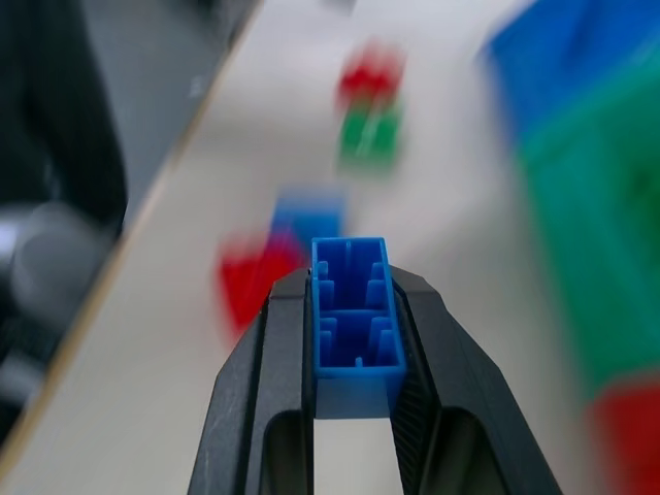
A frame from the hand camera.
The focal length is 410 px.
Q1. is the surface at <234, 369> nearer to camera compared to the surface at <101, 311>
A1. Yes.

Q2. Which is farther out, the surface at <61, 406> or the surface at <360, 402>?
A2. The surface at <61, 406>.

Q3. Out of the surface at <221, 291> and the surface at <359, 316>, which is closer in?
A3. The surface at <359, 316>.

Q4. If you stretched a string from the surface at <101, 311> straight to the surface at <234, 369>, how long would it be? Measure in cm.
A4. 12.9 centimeters.

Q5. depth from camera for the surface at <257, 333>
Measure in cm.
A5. 7.1 centimeters.

